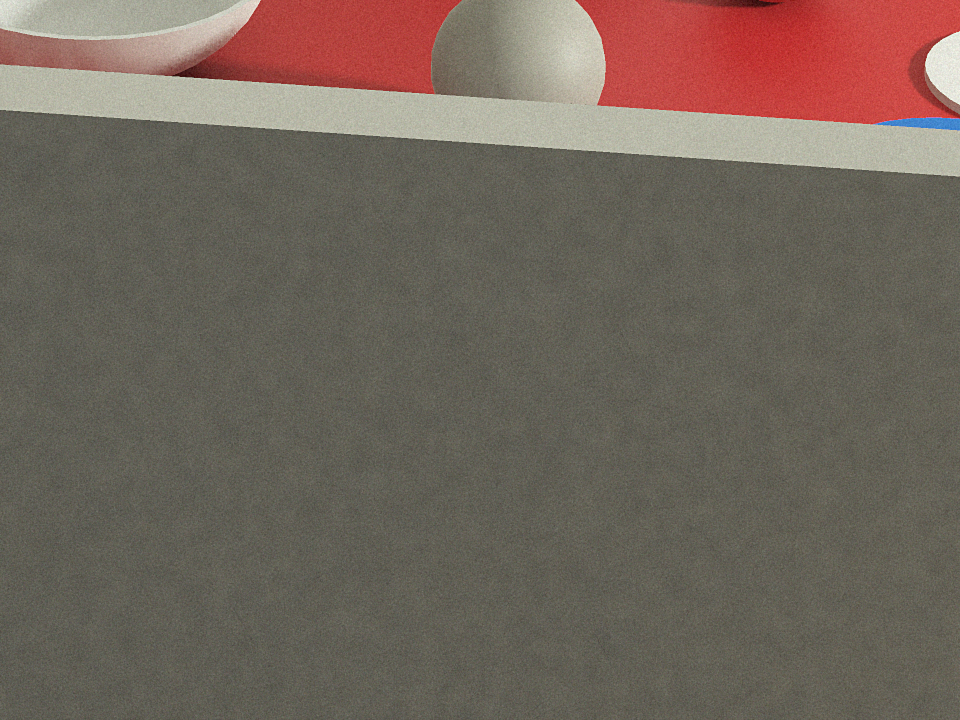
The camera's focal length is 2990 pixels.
Question: Check whether the distance from the camera to pixel (x=83, y=28) exceeds 2300 mm. Return a boolean.
Answer: False

Question: Which of the ball at (x=519, y=52) and pixel (x=693, y=167) is at the greater distance from the camera?
Answer: The ball at (x=519, y=52) is further away.

Question: Where along the depth axis is pixel (x=918, y=6), counting from the camera?
Answer: Roughly 1273 mm.

Question: Which is more close to camera, pixel (x=636, y=552) or pixel (x=473, y=72)?
Answer: The nearer one is pixel (x=636, y=552).

Question: Which one's nearer, pixel (x=954, y=39) or pixel (x=780, y=678)?
Answer: Pixel (x=780, y=678), by the look of it.

Question: Next, the distance between pixel (x=636, y=552) and the ball at (x=519, y=52).
Answer: About 471 mm, straight-line.

